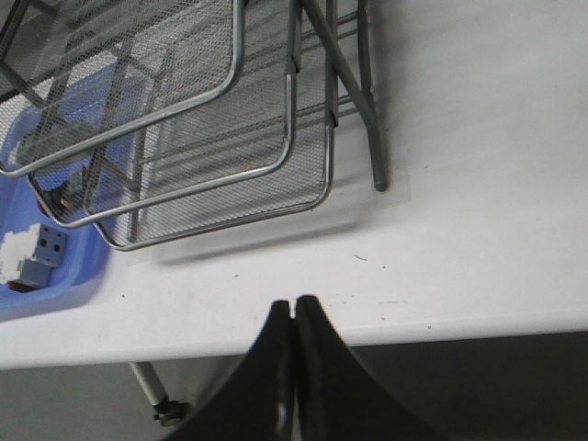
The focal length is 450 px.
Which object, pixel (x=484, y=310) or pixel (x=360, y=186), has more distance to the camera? Pixel (x=360, y=186).
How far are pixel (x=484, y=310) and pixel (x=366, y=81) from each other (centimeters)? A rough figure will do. 21 centimeters.
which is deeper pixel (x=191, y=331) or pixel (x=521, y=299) Pixel (x=191, y=331).
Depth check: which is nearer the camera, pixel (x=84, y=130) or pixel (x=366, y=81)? Pixel (x=84, y=130).
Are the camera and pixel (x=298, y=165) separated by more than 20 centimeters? Yes.
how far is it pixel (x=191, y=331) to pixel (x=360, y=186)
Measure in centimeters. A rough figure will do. 20 centimeters.
